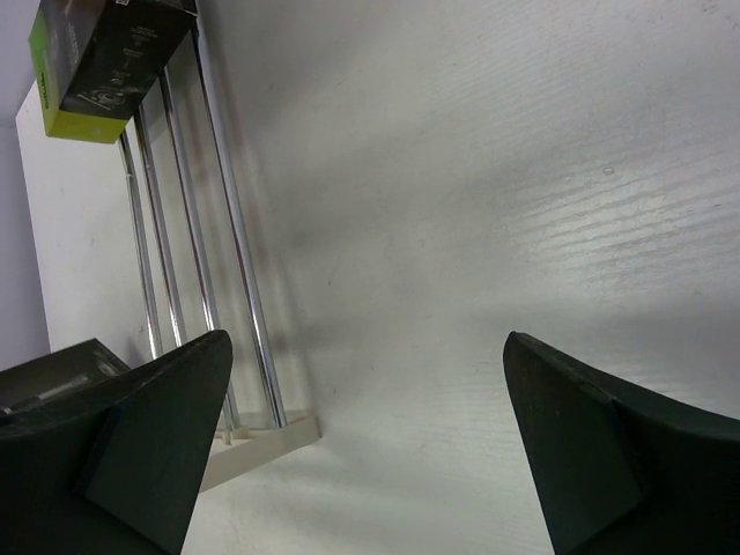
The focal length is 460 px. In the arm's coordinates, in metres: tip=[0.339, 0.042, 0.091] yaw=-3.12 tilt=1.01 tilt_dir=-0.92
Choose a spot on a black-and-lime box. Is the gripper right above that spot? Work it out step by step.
Black-and-lime box: pixel (101, 52)
Where the gripper would land: (487, 302)
Gap right in the picture ≈ -0.254 m
Gap up in the picture ≈ 0.153 m
Picture right, in the arm's axes = (cos(yaw), sin(yaw)) = (cos(-3.12), sin(-3.12)) = (-1.000, -0.022)
Picture up, in the arm's axes = (-sin(yaw), cos(yaw)) = (0.022, -1.000)
Move = gap right × picture right + gap up × picture up = -0.254 × (-1.000, -0.022) + 0.153 × (0.022, -1.000) = (0.257, -0.147) m
Goal = tip + move = (0.339, 0.042) + (0.257, -0.147) = (0.596, -0.105) m
Length of the move = √(0.257² + (-0.147)²) = 0.296 m
Lined up (within 0.02 m)? 0.296 ≥ 0.02, so no
